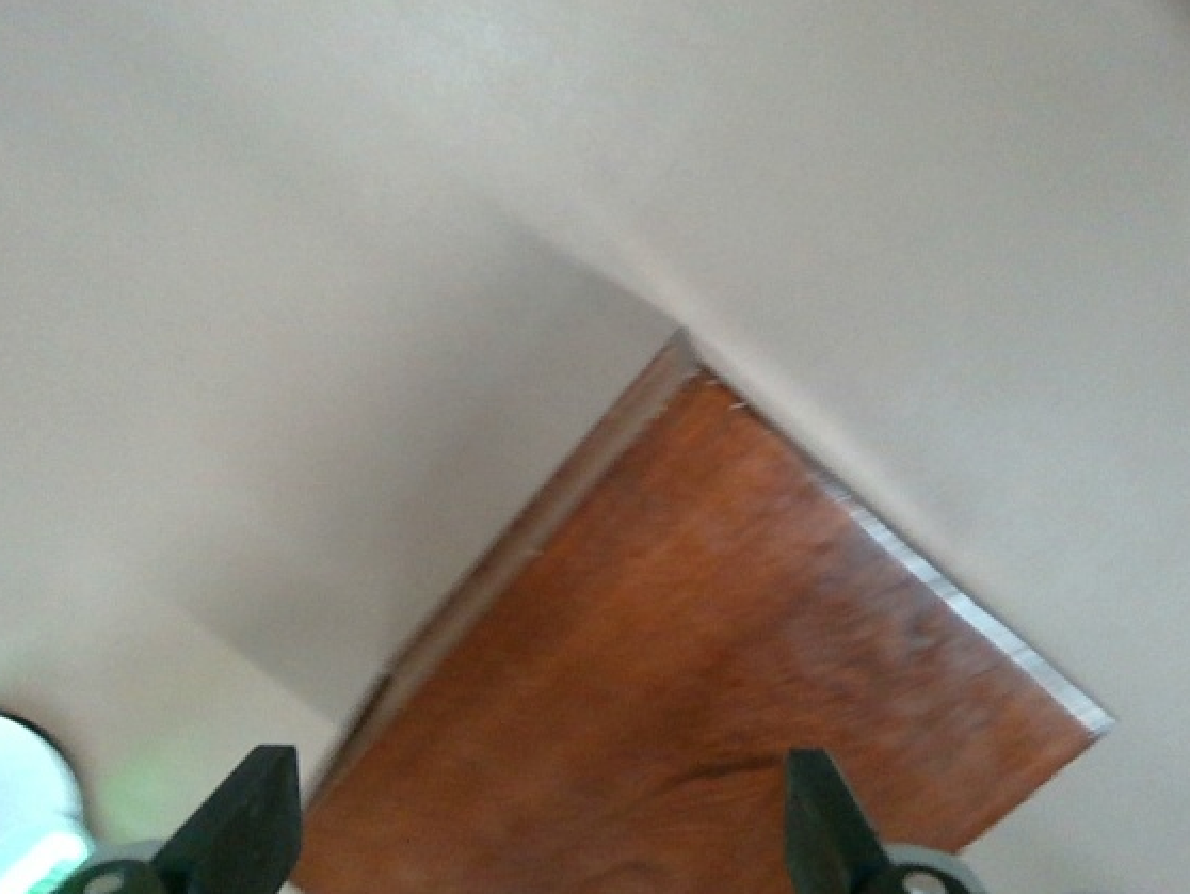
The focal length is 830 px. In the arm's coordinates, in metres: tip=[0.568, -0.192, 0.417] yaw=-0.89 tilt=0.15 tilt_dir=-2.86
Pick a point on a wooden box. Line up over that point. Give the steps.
Wooden box: at (758, 705)
Where the gripper would land: (597, 510)
Offset right in the image ≈ 0.074 m
Offset up in the image ≈ -0.096 m
Image right, in the arm's axes = (cos(yaw), sin(yaw)) = (cos(-0.89), sin(-0.89)) = (0.629, -0.777)
Image up, in the arm's axes = (-sin(yaw), cos(yaw)) = (0.777, 0.629)
Move = offset right × image right + offset up × image up = 0.074 × (0.629, -0.777) + (-0.096) × (0.777, 0.629) = (-0.028, -0.118) m
New position = tip + move = (0.568, -0.192) + (-0.028, -0.118) = (0.540, -0.310) m
Distance to move = √((-0.028)² + (-0.118)²) = 0.121 m
Lined up already (within 0.02 m)? 0.121 ≥ 0.02, so no
